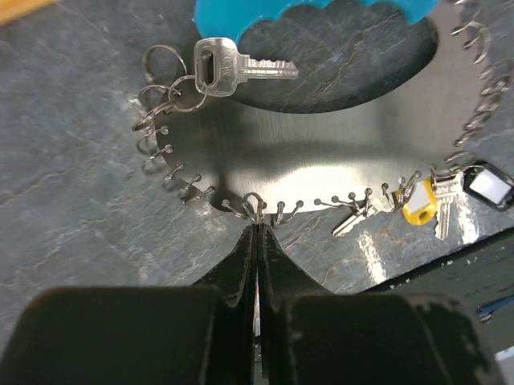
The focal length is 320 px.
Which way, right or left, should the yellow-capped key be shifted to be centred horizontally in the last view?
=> left
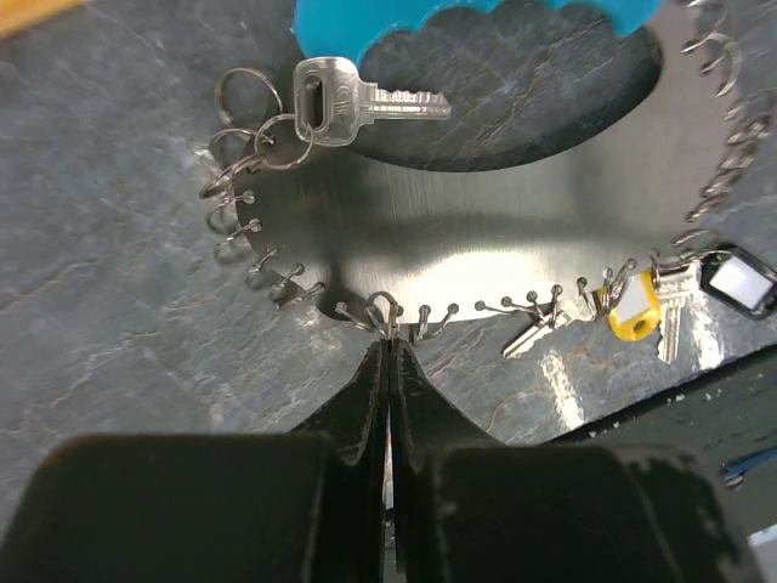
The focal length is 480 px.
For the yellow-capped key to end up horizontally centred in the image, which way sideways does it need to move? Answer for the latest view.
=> left
